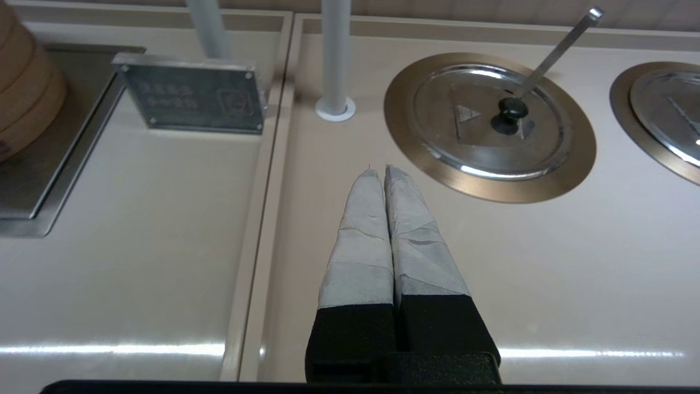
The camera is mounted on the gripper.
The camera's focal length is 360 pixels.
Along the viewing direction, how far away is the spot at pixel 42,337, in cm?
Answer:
It's 32.7 cm away.
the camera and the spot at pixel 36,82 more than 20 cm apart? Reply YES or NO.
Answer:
YES
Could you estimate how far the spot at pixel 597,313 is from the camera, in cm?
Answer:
Around 36.2 cm.
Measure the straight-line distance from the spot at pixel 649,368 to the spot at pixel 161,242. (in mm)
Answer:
It's about 504 mm.
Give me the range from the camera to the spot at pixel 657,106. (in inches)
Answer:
Its depth is about 21.1 in.
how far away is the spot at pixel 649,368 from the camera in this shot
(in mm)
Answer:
The depth is 333 mm.
